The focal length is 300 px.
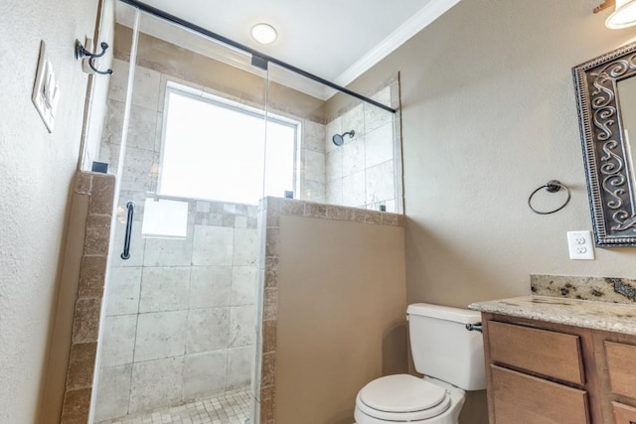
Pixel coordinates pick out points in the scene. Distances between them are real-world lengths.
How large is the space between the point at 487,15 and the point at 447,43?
0.27 metres

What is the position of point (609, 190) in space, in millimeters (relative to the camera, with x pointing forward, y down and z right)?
(1227, -89, 1189)

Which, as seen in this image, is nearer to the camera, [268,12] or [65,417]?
[65,417]

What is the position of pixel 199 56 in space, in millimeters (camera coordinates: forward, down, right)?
(2500, -1296, -986)

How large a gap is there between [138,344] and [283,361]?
1.18 m

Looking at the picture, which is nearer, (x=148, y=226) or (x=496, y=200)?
(x=496, y=200)

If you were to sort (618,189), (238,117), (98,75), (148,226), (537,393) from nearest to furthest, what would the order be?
(537,393)
(618,189)
(98,75)
(148,226)
(238,117)

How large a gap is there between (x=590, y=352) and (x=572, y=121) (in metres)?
1.01

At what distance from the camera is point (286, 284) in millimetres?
1630

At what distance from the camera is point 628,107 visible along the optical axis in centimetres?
121

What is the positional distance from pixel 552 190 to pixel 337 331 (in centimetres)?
132

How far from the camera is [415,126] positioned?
215 centimetres

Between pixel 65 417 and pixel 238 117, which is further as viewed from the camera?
pixel 238 117

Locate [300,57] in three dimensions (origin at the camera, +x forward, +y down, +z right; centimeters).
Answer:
(270, -139, -16)

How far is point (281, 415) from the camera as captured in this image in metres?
1.53

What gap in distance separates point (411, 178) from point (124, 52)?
2.15 metres

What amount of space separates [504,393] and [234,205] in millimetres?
2122

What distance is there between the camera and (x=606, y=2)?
4.24 feet

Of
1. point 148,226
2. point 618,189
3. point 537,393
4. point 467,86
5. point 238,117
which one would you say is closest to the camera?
point 537,393

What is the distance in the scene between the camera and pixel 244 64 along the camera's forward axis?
241 centimetres

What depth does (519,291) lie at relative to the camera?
1.48 meters

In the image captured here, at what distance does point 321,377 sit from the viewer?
5.50ft

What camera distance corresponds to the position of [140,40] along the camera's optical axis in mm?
2119
